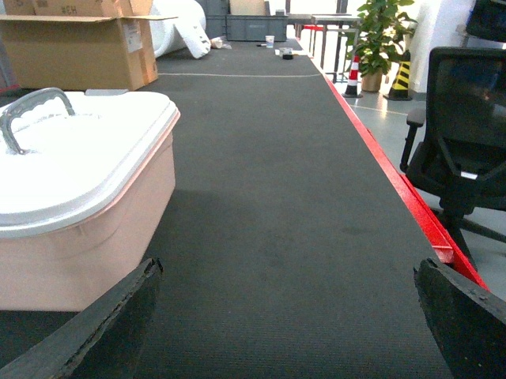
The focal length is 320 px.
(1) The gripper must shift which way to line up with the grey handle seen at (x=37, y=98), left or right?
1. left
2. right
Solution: 1
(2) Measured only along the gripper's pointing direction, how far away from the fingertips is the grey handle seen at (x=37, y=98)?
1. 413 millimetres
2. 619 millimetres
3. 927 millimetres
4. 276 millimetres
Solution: 4
